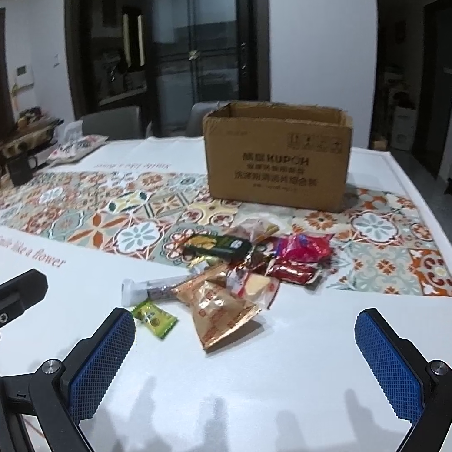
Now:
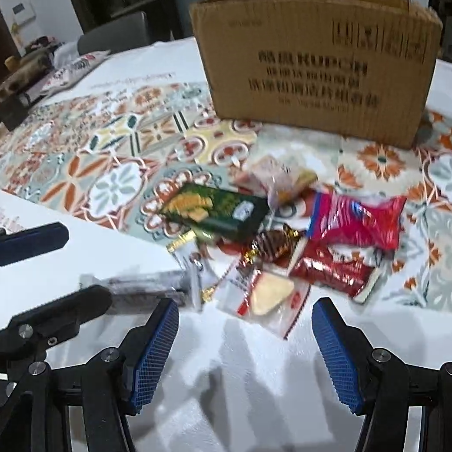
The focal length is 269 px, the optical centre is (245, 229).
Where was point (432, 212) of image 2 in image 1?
[355, 244]
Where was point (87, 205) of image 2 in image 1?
[116, 245]
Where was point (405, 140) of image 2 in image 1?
[335, 207]
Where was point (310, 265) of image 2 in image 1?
[278, 268]
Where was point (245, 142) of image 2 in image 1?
[231, 213]
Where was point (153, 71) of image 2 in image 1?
[152, 161]
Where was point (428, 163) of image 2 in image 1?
[353, 219]
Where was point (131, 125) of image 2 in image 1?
[143, 198]
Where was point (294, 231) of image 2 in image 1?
[267, 255]
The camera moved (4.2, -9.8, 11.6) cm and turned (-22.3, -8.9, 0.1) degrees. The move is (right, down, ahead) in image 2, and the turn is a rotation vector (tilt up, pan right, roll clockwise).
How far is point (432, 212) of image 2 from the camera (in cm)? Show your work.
Same point in image 1: (355, 244)
Lens distortion: too large to triangulate
Estimated depth ≈ 20.1 cm
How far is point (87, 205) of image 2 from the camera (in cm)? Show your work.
Same point in image 1: (116, 245)
Lens distortion: too large to triangulate
Estimated depth ≈ 26.8 cm
